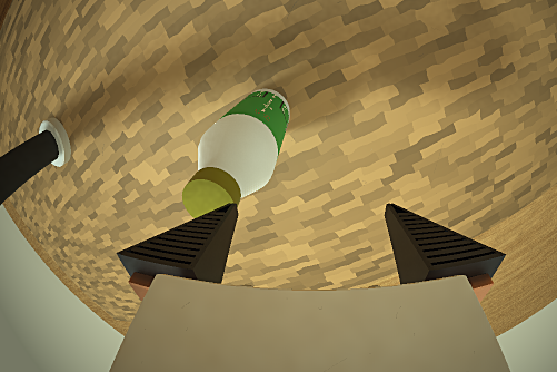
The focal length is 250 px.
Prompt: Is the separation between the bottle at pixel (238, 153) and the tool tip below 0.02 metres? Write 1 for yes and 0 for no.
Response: 0

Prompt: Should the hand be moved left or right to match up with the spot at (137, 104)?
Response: left

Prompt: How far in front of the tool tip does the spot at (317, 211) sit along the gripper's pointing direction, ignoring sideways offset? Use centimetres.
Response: 17.7 centimetres

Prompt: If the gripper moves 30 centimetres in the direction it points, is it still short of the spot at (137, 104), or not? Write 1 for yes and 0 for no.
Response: 0

